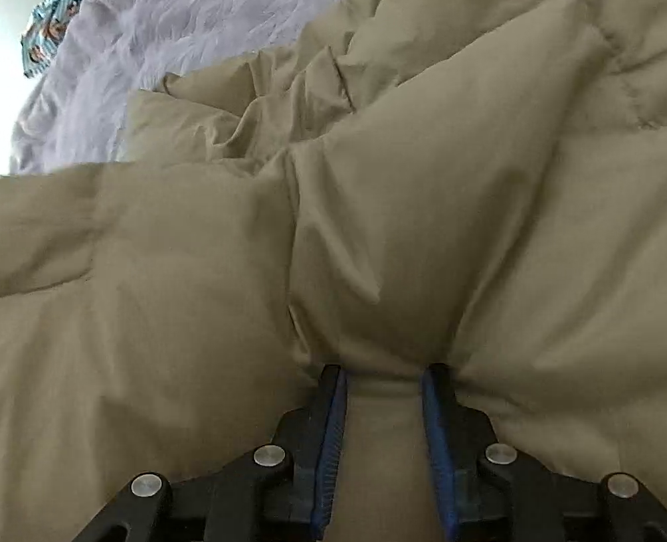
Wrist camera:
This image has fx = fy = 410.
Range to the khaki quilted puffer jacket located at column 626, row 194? 3.3in.
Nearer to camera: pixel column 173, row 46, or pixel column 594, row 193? Pixel column 594, row 193.
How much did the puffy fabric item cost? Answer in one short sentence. I can't tell its price from the photo.
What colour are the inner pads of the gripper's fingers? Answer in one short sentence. The inner pads are blue.
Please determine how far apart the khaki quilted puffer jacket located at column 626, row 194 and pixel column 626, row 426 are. 2.3in.
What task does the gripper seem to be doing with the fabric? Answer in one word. Folding
